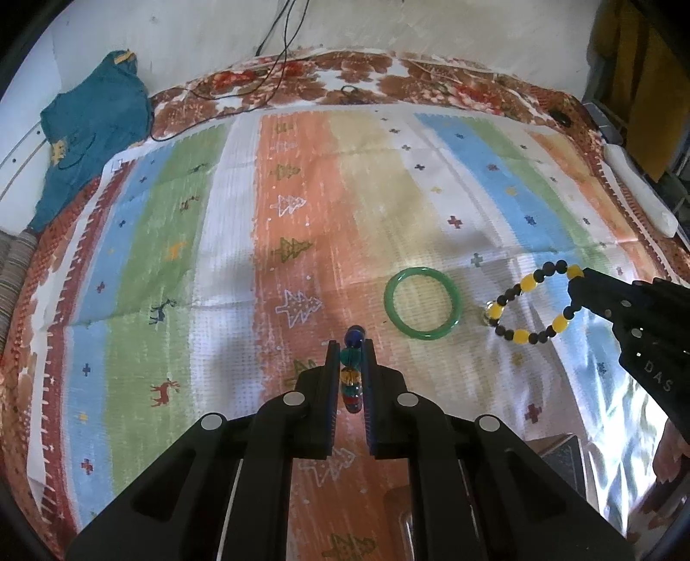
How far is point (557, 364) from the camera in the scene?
204 millimetres

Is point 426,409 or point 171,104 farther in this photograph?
point 171,104

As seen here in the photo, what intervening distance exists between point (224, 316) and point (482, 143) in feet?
1.747

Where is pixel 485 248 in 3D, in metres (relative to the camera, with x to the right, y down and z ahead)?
(0.157, -0.041, 0.276)

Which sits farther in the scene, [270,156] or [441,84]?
[441,84]

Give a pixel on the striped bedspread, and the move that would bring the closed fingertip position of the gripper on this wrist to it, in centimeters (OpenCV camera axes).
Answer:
(224,242), offset (-13.8, -8.2, 13.8)

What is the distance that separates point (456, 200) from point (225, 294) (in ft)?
0.974

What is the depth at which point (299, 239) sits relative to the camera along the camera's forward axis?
275 millimetres

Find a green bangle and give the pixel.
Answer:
(423, 303)

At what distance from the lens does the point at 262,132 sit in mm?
392

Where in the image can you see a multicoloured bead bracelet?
(352,371)

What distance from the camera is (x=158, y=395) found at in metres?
0.179

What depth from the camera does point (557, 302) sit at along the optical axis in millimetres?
243

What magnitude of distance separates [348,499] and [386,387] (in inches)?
5.67

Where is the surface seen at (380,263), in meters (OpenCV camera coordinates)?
(0.031, -0.021, 0.262)

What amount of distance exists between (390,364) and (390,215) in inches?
6.66

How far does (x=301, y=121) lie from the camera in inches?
16.40

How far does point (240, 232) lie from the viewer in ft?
0.905

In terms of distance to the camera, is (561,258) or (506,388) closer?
(506,388)

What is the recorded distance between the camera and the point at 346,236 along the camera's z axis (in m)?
0.279
